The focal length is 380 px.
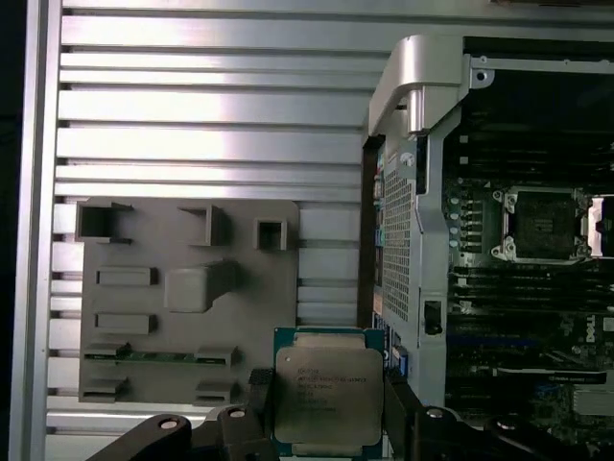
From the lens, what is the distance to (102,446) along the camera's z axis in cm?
38.8

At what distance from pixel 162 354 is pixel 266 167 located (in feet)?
0.708

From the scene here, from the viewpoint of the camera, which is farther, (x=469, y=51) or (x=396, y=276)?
(x=396, y=276)

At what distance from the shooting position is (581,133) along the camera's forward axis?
1.214 ft

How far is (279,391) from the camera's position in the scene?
151 mm

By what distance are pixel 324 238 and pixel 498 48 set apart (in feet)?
0.738

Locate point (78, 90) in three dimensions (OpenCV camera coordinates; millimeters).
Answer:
(-241, -152, 400)

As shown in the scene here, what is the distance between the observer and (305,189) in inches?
15.54

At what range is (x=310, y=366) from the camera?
0.492 ft

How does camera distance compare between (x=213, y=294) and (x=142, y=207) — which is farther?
(x=142, y=207)

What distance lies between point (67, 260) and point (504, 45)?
0.427 m

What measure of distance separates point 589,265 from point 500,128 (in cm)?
16.1

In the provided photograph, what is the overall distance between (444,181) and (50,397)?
459 millimetres

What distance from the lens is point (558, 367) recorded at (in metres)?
0.301

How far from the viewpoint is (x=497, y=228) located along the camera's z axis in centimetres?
37.1

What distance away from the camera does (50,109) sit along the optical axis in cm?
39.7

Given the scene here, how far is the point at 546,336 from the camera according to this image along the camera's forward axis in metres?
0.371

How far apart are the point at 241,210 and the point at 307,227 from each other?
7.0cm

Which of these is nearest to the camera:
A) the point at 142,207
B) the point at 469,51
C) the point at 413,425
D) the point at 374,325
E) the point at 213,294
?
the point at 413,425

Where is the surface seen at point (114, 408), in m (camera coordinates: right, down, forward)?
(-0.196, 0.179, 0.389)

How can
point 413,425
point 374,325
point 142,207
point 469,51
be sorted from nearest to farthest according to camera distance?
point 413,425 < point 469,51 < point 374,325 < point 142,207

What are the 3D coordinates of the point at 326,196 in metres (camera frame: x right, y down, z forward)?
(0.022, -0.039, 0.394)

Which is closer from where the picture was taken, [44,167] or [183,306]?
[183,306]
